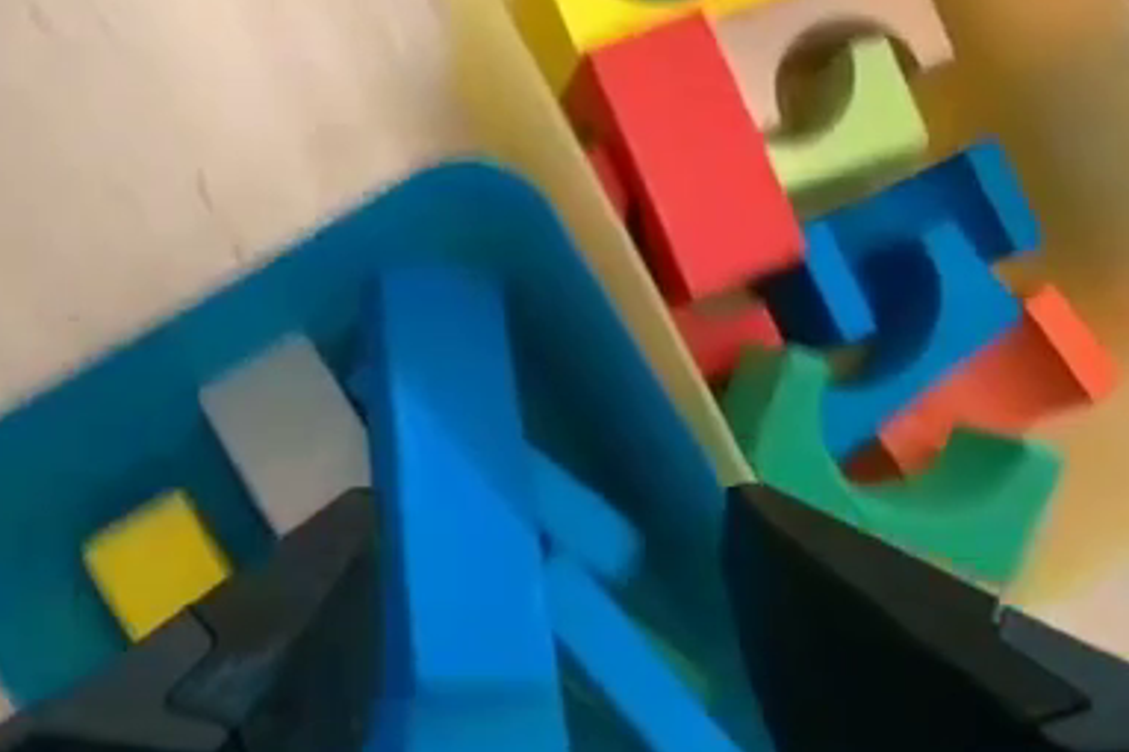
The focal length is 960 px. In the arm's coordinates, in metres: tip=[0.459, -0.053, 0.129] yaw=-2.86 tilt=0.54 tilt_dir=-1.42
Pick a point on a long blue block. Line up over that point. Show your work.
Long blue block: pixel (455, 585)
Spot straight below the gripper: (480, 547)
Error right in the picture ≈ -0.004 m
Error up in the picture ≈ -0.007 m
Picture right, in the arm's axes = (cos(yaw), sin(yaw)) = (cos(-2.86), sin(-2.86)) = (-0.961, -0.278)
Picture up, in the arm's axes = (-sin(yaw), cos(yaw)) = (0.278, -0.961)
Move = error right × picture right + error up × picture up = -0.004 × (-0.961, -0.278) + (-0.007) × (0.278, -0.961) = (0.002, 0.008) m
New position = tip + move = (0.459, -0.053) + (0.002, 0.008) = (0.461, -0.045) m
Distance to move = √(0.002² + 0.008²) = 0.008 m
Lined up already (within 0.02 m)? 0.008 < 0.02, so yes
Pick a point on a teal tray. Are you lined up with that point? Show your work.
Teal tray: pixel (33, 514)
Spot straight below the gripper: (480, 547)
Error right in the picture ≈ -0.089 m
Error up in the picture ≈ 0.006 m
Picture right, in the arm's axes = (cos(yaw), sin(yaw)) = (cos(-2.86), sin(-2.86)) = (-0.961, -0.278)
Picture up, in the arm's axes = (-sin(yaw), cos(yaw)) = (0.278, -0.961)
Move = error right × picture right + error up × picture up = -0.089 × (-0.961, -0.278) + 0.006 × (0.278, -0.961) = (0.087, 0.019) m
New position = tip + move = (0.459, -0.053) + (0.087, 0.019) = (0.546, -0.034) m
Distance to move = √(0.087² + 0.019²) = 0.089 m
Lined up (within 0.02 m)? 0.089 ≥ 0.02, so no
